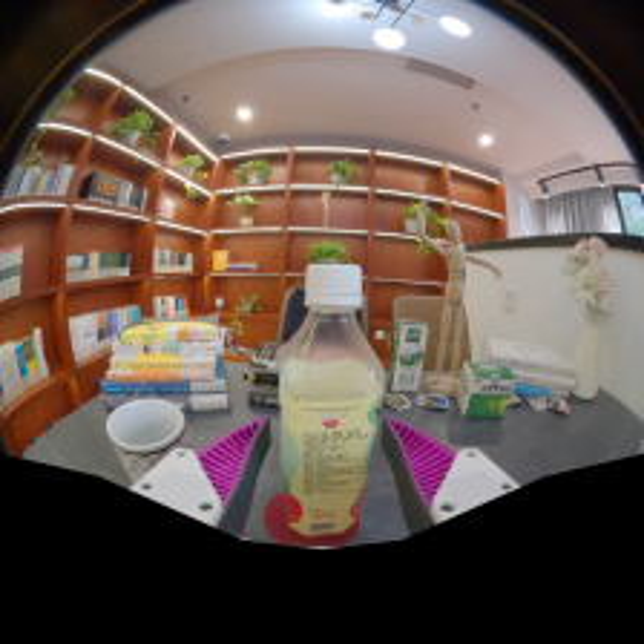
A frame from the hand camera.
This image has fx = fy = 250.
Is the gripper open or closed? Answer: The gripper is open.
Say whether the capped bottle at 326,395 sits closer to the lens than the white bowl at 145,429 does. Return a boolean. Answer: true
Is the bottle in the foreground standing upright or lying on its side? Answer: The bottle is standing upright.
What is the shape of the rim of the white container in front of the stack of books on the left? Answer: The rim of the container is round.
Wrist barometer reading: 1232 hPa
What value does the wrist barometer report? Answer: 1232 hPa
